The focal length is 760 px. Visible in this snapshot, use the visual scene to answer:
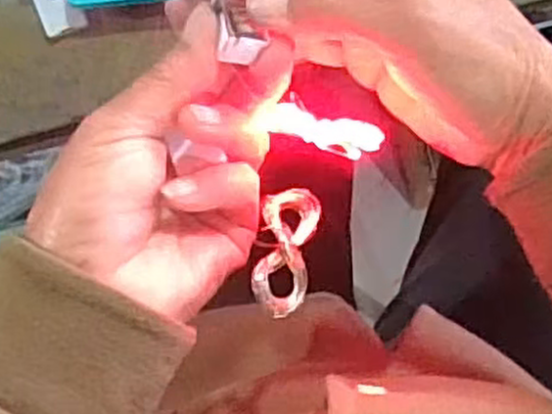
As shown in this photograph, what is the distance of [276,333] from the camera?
0.431 meters

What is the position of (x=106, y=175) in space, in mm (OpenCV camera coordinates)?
(-56, -10, 254)

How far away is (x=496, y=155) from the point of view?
0.923 ft

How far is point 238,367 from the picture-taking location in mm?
419

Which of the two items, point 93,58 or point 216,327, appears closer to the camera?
point 93,58

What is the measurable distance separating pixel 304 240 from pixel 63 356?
104mm

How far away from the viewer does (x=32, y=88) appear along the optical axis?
35.4 centimetres

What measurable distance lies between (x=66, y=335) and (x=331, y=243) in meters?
0.358

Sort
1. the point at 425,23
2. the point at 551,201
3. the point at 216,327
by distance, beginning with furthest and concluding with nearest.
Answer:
the point at 216,327 > the point at 551,201 > the point at 425,23

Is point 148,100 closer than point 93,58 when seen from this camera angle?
Yes

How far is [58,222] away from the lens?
0.836 feet

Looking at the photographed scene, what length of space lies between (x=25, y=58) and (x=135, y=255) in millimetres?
142

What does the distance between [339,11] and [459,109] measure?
0.054 metres

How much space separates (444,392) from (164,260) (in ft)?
0.351

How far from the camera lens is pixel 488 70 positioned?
251 millimetres

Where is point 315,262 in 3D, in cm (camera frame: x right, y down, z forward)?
(3.1, 4.3, 58.5)

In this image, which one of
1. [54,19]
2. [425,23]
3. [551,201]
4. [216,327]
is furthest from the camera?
[216,327]

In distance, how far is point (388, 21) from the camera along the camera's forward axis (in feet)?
0.809

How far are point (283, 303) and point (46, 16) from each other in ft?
0.580

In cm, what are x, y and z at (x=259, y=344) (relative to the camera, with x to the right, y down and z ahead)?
(-0.9, 7.8, 43.1)

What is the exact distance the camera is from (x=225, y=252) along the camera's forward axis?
284 millimetres

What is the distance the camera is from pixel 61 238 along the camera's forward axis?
25.2cm

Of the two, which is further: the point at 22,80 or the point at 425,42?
the point at 22,80
